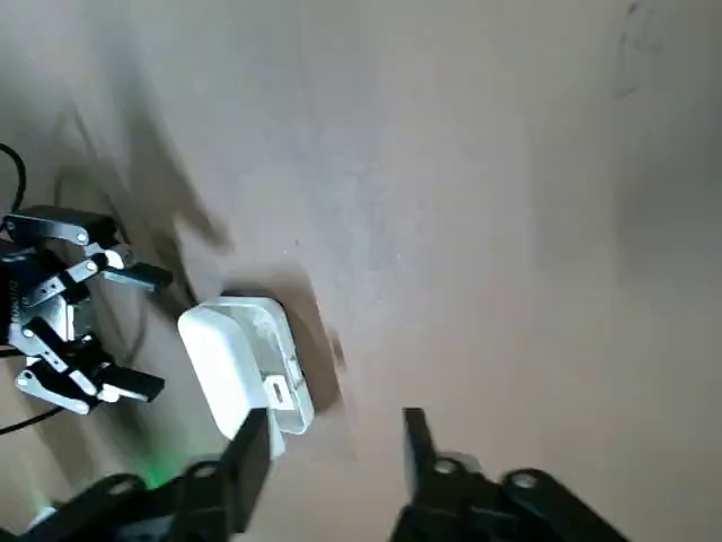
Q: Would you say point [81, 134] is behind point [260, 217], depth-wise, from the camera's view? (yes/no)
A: yes
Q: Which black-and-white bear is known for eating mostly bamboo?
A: The giant panda
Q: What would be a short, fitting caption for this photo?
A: Robot grippers around a white case
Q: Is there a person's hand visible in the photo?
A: No, none is visible
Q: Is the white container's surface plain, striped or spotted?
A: Plain
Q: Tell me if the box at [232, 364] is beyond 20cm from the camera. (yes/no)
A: yes
